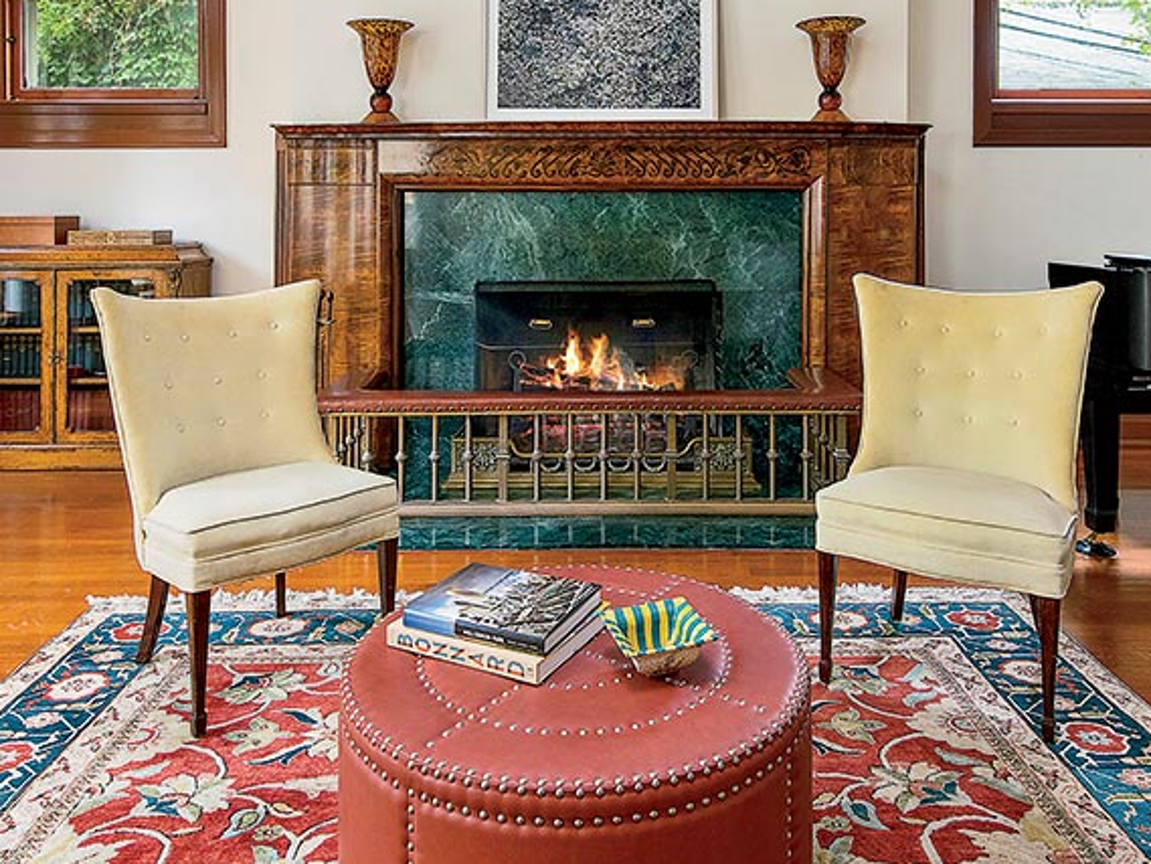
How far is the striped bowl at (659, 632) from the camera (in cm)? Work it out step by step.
Endpoints: (606, 632), (716, 632)
Physical size ≈ 17.8 cm
Apparent size = 716 − 606 = 110 px
Focal length ≈ 1090 px
Depth = focal length × physical size ÷ apparent size = 1090 × 17.8 ÷ 110 = 176.4 cm
